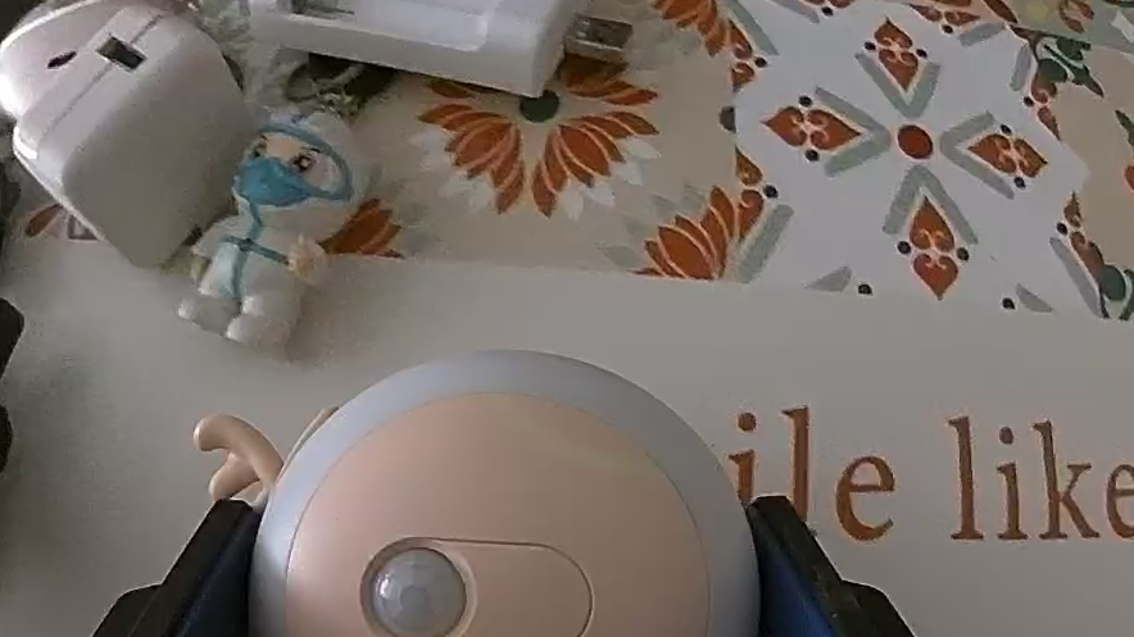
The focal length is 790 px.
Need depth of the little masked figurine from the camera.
roughly 148 mm
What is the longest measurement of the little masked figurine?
roughly 49 mm
